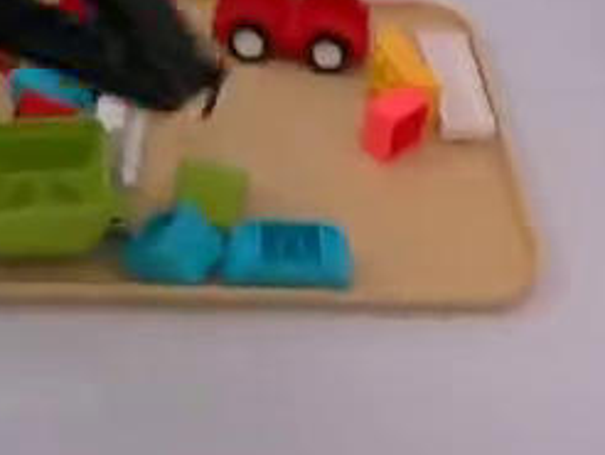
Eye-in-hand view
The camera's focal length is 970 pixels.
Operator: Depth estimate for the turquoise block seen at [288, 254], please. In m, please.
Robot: 0.463 m
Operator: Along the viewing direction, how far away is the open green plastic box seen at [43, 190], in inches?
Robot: 18.5 in
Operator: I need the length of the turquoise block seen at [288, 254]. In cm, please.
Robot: 6.0 cm
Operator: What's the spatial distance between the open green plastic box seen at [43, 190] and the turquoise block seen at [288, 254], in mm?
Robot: 125 mm
